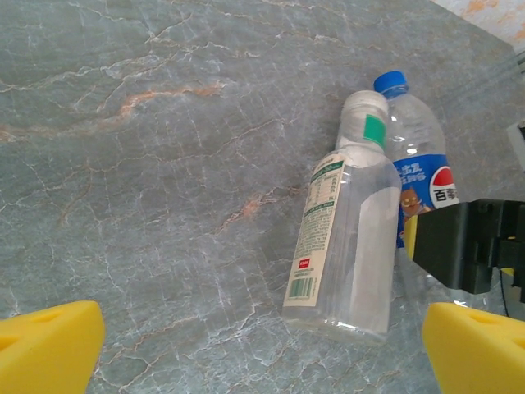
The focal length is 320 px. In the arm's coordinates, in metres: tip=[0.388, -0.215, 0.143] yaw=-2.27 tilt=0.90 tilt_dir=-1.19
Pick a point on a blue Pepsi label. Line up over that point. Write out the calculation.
Blue Pepsi label: at (420, 160)
Going straight down, the gripper lands at: (160, 309)
Gap right in the image ≈ 0.190 m
Gap up in the image ≈ 0.117 m
Image right, in the arm's axes = (cos(yaw), sin(yaw)) = (cos(-2.27), sin(-2.27)) = (-0.644, -0.765)
Image up, in the arm's axes = (-sin(yaw), cos(yaw)) = (0.765, -0.644)
Move = gap right × image right + gap up × image up = 0.190 × (-0.644, -0.765) + 0.117 × (0.765, -0.644) = (-0.033, -0.221) m
Goal = tip + move = (0.388, -0.215) + (-0.033, -0.221) = (0.355, -0.436) m
Length of the move = √((-0.033)² + (-0.221)²) = 0.223 m
Already lined up (within 0.02 m)? 0.223 ≥ 0.02, so no
